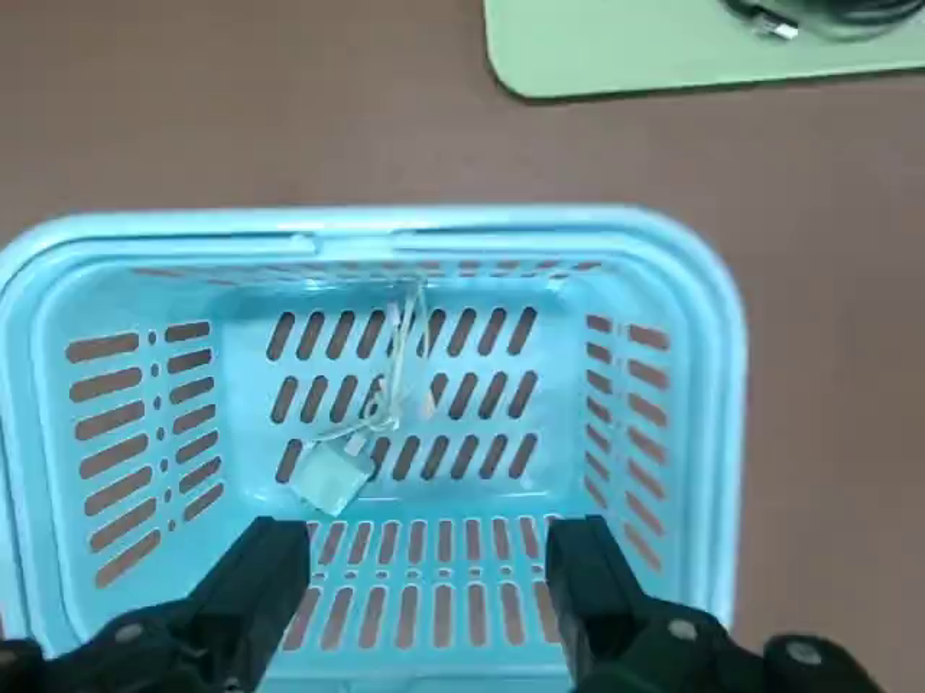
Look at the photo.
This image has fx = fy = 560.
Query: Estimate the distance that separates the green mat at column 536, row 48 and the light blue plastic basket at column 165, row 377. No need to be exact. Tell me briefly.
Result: Approximately 32 cm.
